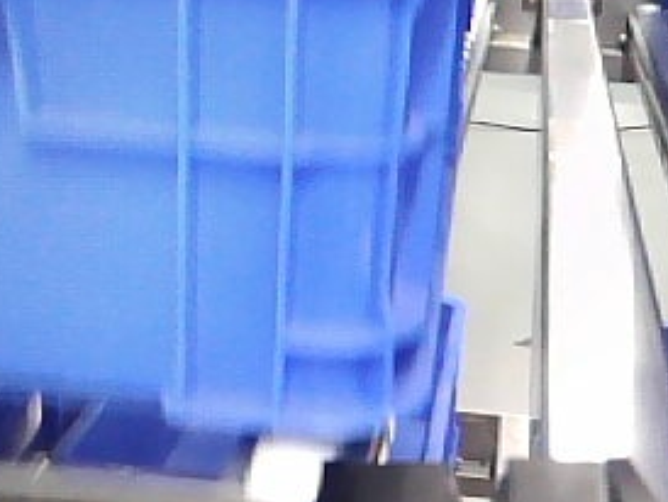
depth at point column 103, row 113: 306 mm.
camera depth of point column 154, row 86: 302 mm.
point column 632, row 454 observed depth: 379 mm.
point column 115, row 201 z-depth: 318 mm.
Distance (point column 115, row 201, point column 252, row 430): 76 mm.
